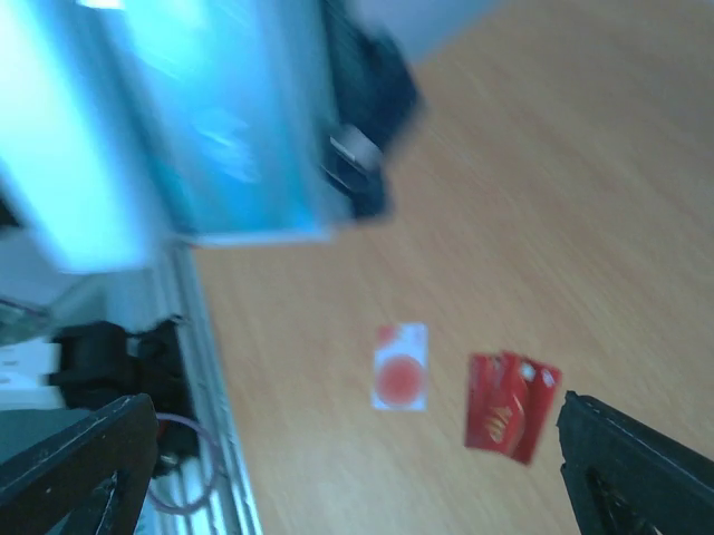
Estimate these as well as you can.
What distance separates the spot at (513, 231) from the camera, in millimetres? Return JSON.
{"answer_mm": 456}
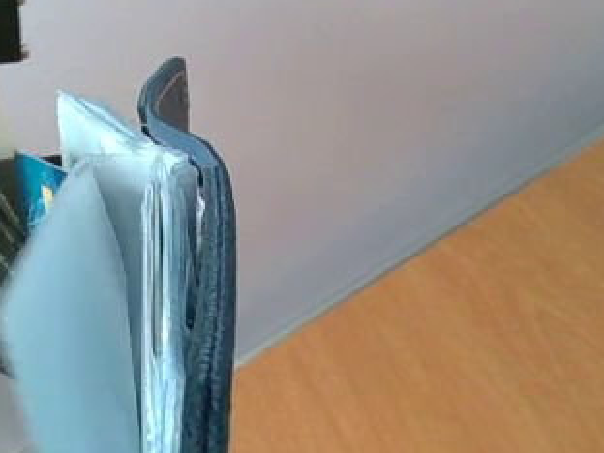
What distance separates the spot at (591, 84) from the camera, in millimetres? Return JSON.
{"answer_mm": 789}
